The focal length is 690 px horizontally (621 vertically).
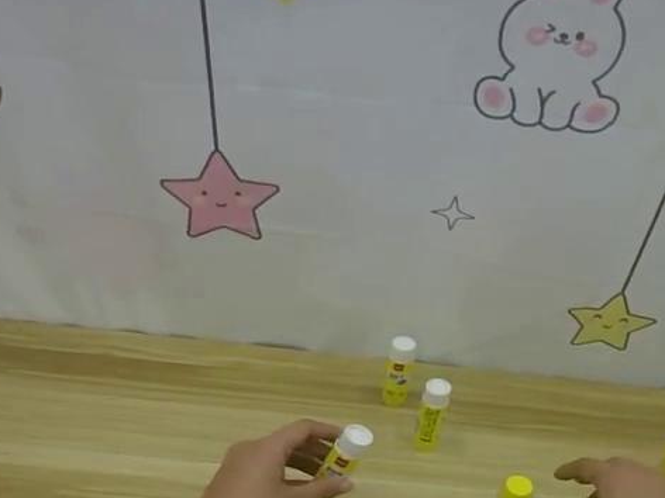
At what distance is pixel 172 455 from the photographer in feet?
2.096

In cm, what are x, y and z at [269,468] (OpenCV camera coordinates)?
(-4.6, 17.7, 48.8)

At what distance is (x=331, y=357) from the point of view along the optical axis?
29.95 inches

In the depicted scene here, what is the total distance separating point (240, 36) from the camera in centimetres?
57.8

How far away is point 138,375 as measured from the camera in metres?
0.724

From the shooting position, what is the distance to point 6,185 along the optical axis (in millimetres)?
684

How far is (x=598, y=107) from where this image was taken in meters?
0.566

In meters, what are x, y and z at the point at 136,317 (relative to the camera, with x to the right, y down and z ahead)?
(-0.212, 0.085, 0.770)

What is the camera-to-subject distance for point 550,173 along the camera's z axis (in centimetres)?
61.1

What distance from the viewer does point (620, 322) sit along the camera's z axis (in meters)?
0.684

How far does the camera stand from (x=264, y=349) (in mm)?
767

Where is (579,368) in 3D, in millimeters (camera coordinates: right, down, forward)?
(274, 146, 733)

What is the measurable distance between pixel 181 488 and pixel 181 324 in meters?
0.218

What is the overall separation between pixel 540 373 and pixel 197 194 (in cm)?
42.1
